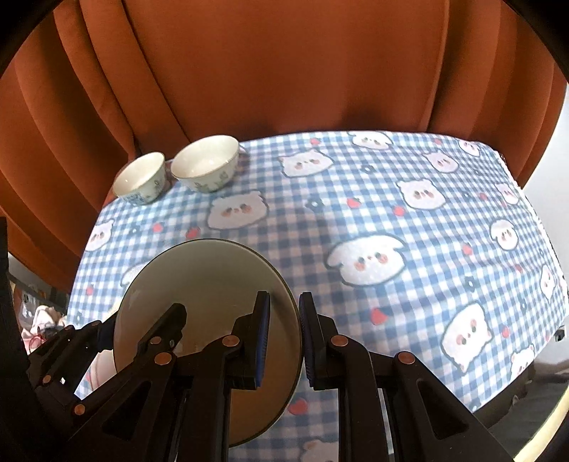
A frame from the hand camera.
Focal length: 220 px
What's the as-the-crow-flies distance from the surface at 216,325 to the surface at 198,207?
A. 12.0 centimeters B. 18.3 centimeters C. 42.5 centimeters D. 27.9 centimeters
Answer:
D.
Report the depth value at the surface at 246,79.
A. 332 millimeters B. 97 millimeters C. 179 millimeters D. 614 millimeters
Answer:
A.
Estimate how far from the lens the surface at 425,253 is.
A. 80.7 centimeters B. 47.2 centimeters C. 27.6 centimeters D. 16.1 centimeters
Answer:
C.
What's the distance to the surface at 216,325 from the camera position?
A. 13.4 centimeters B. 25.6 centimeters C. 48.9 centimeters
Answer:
A.
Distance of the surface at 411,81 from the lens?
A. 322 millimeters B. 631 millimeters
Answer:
A.
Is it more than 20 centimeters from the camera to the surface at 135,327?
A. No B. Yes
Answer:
A.
